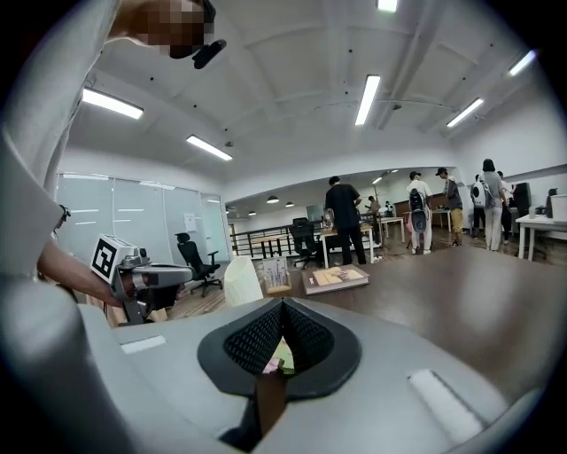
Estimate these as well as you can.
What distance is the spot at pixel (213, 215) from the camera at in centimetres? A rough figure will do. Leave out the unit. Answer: 384
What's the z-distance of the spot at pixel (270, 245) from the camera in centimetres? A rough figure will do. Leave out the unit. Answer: 365
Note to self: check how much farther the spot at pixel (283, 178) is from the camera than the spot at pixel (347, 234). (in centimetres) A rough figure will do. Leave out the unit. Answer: 158
